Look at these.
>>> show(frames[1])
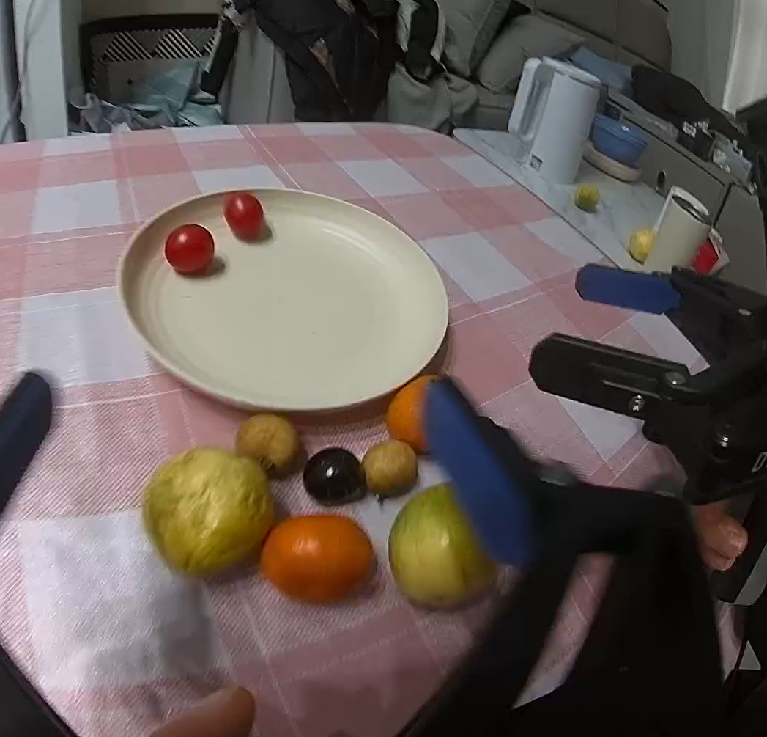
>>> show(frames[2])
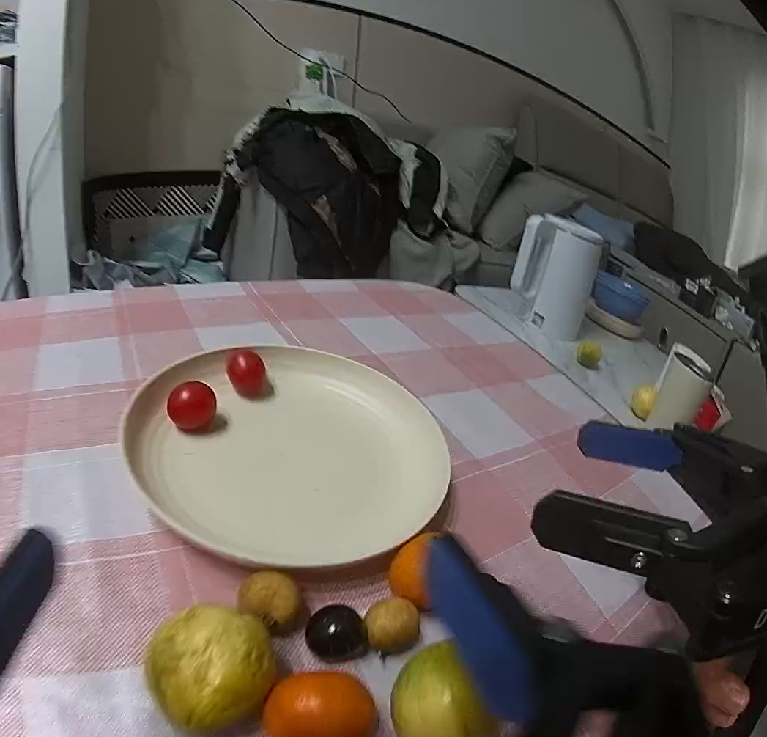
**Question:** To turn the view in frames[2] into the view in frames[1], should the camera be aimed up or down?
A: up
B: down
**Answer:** B: down

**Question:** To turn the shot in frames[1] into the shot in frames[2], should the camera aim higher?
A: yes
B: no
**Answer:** A: yes

